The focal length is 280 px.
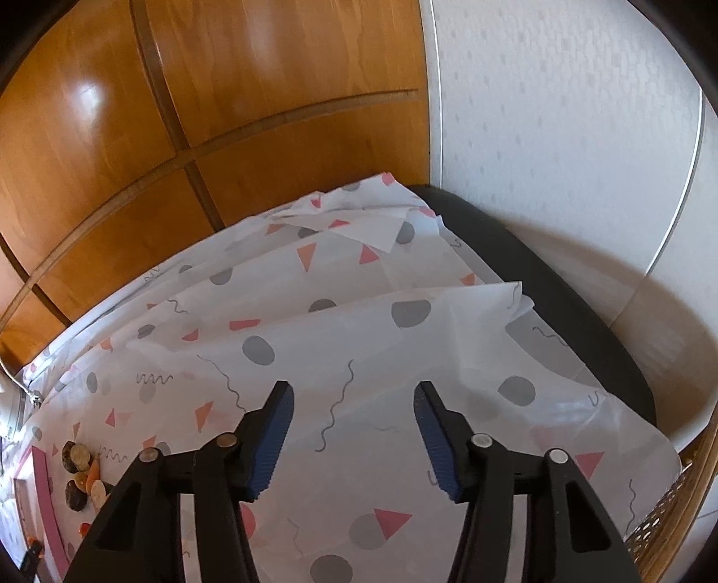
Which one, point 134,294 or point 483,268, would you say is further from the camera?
point 134,294

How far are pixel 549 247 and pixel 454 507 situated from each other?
34.2 centimetres

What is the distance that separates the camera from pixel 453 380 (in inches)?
8.74

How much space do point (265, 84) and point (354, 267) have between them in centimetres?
28.4

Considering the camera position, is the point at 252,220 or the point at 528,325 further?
the point at 252,220

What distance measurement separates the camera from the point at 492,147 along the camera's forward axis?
1.046 ft

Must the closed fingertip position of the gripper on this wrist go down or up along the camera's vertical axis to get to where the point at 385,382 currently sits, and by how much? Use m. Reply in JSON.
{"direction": "down", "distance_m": 0.023}

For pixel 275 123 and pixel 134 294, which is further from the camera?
pixel 134 294

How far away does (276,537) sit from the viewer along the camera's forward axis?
0.16m

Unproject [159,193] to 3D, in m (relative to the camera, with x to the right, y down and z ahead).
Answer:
(-0.280, -0.173, 0.299)

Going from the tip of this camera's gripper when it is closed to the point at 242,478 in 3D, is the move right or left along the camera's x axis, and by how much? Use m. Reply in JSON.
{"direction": "left", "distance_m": 0.031}

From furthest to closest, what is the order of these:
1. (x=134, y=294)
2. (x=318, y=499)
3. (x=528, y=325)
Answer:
1. (x=134, y=294)
2. (x=528, y=325)
3. (x=318, y=499)

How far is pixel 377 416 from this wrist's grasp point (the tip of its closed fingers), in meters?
0.10

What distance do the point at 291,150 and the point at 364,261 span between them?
8.25 inches

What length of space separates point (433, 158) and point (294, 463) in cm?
52.8

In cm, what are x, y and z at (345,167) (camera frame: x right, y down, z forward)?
(-1.3, -23.5, 40.5)

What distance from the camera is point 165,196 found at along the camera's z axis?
1.011 feet

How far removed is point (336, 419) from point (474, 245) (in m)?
0.27

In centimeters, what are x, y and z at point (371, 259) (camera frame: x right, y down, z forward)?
(2.1, -6.2, 31.9)

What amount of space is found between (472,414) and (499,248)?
0.23 meters

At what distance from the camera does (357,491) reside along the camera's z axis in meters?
0.18

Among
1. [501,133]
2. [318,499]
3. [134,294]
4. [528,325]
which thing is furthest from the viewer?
[134,294]

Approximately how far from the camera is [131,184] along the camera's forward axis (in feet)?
0.87

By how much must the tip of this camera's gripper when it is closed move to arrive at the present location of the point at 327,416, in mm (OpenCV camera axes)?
(-23, 51, 90)

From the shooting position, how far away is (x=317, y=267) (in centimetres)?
32.0

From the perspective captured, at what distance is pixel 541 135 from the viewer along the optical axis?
230mm

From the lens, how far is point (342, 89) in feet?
1.00
